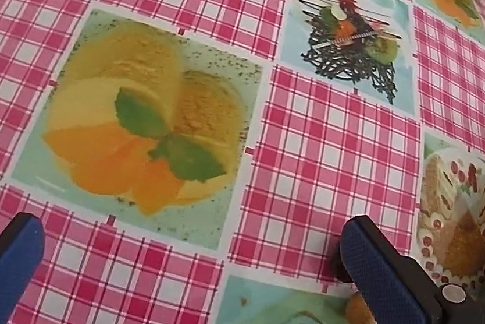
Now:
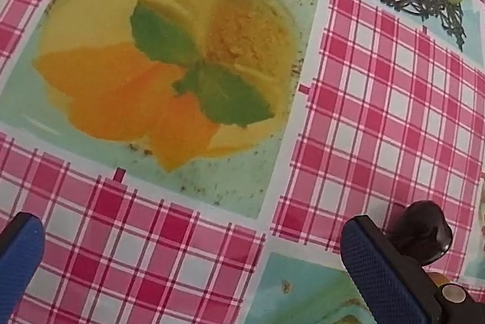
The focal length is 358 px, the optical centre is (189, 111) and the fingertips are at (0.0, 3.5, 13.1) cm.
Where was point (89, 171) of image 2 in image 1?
[88, 217]
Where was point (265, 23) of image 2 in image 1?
[218, 101]
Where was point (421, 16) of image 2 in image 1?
[352, 79]
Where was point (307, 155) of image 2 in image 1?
[254, 201]
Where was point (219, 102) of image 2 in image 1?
[184, 164]
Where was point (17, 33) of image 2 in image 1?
[28, 113]
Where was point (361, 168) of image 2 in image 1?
[300, 208]
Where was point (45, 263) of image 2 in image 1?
[56, 287]
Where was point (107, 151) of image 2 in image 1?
[101, 202]
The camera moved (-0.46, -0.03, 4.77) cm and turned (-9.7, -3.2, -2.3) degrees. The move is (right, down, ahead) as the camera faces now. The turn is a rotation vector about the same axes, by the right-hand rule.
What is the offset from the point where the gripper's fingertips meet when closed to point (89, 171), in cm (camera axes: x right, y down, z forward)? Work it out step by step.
Match in image 1: (88, 217)
Lens distortion: too large to triangulate
Depth ≈ 12.8 cm
Right of the camera = (x − centre x) × depth ÷ focal length = (89 − 189) × 12.8 ÷ 358 = -3.6 cm
Down from the camera = (y − centre y) × depth ÷ focal length = (171 − 111) × 12.8 ÷ 358 = 2.1 cm
From the fingertips = (right, down, depth) − fingertips = (-3.6, 2.1, 12.8) − (0.0, 3.5, 13.1) = (-3.6, -1.4, -0.3) cm
Between the fingers? maybe
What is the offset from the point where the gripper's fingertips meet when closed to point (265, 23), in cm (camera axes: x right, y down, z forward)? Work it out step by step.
Match in image 1: (218, 101)
Lens distortion: too large to triangulate
Depth ≈ 15.0 cm
Right of the camera ≈ 3.3 cm
Down from the camera ≈ -3.8 cm
From the fingertips = (right, down, depth) − fingertips = (3.3, -3.8, 15.0) − (0.0, 3.5, 13.1) = (3.3, -7.3, 1.9) cm
Between the fingers? no
